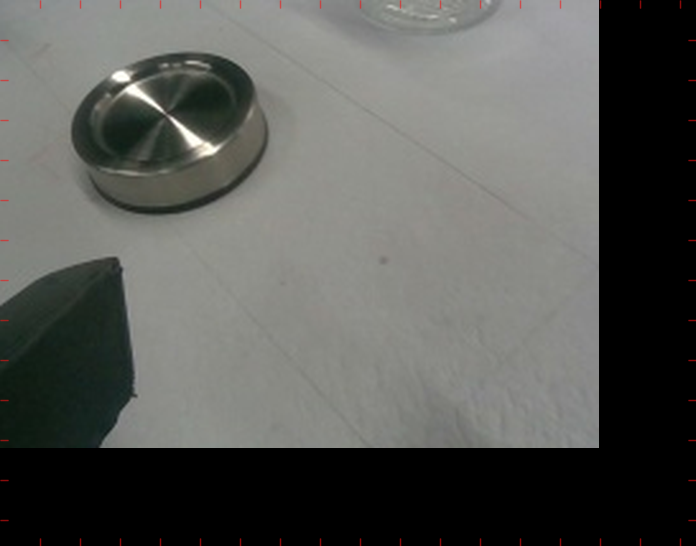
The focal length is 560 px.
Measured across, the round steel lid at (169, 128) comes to 6.7 centimetres.
